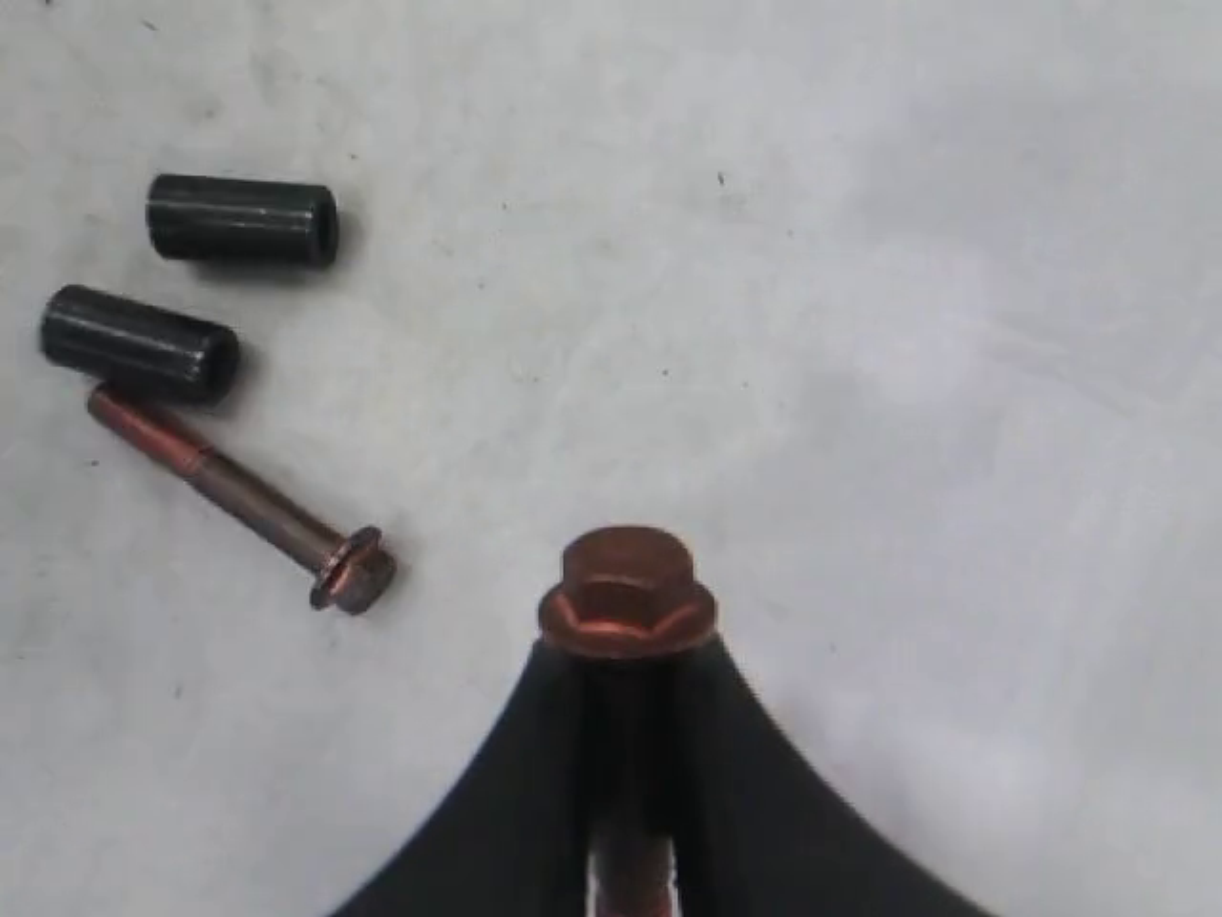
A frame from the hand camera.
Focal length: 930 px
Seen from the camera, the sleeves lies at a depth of 0.19 metres.
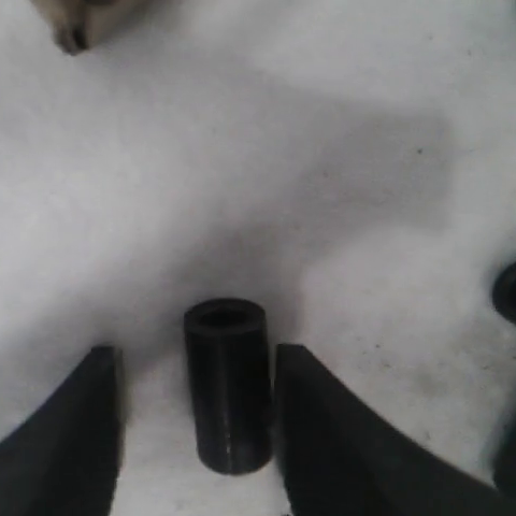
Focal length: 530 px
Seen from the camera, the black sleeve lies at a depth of 0.11 metres.
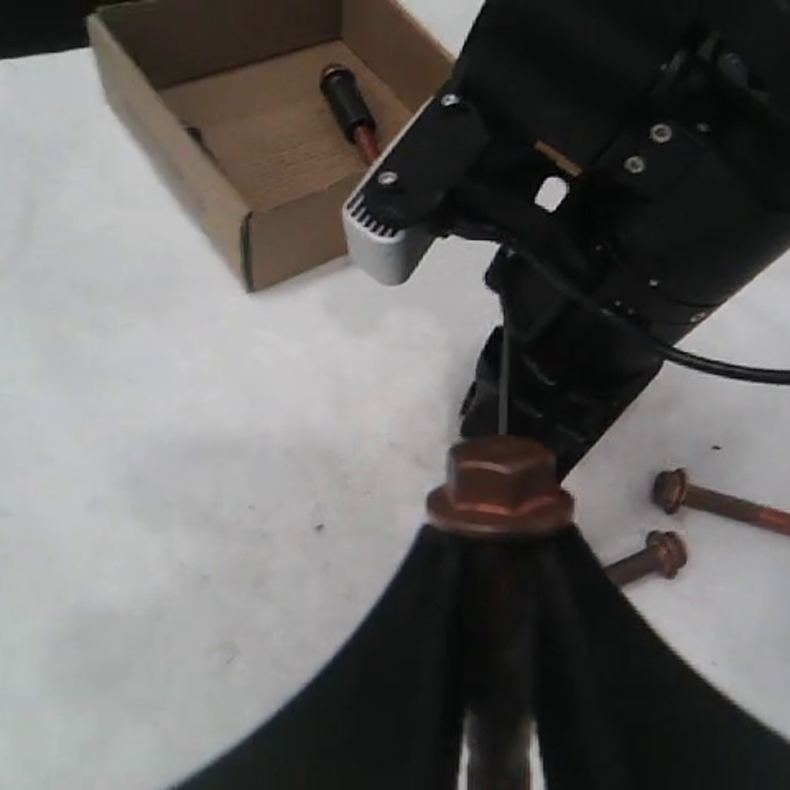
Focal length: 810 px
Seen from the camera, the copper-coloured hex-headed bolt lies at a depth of 0.11 metres.
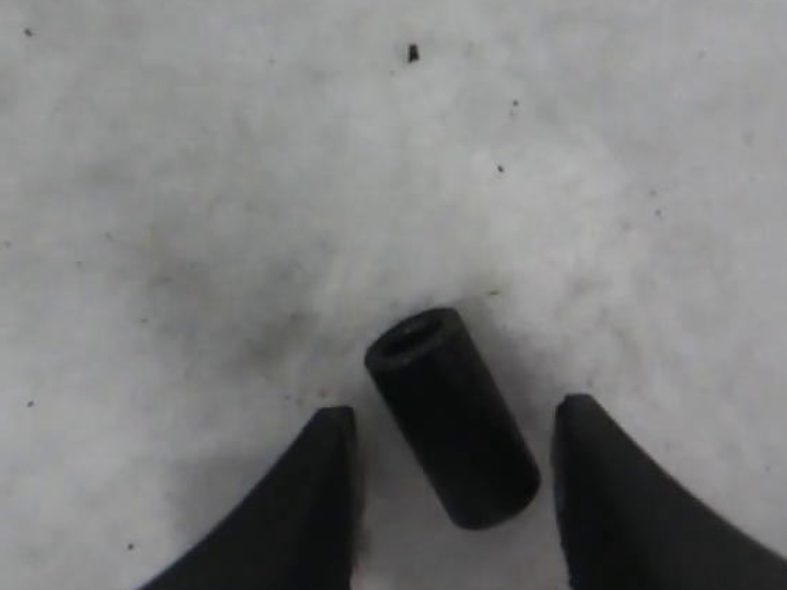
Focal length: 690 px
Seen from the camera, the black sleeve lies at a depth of 0.11 metres.
